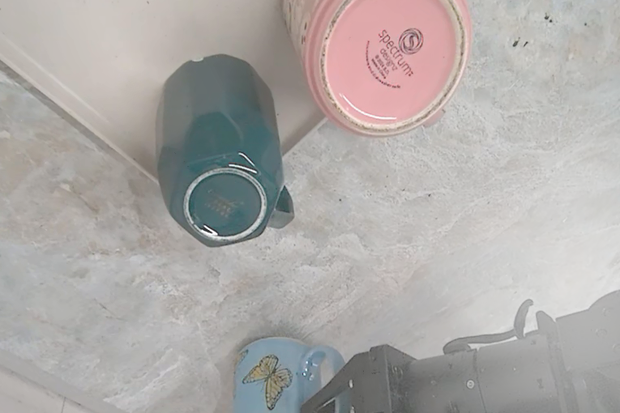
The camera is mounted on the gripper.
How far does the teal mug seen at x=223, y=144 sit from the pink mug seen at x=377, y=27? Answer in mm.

99 mm

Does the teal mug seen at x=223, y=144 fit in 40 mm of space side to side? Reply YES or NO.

NO

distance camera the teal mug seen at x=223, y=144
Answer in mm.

300 mm

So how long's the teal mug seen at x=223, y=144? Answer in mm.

120 mm

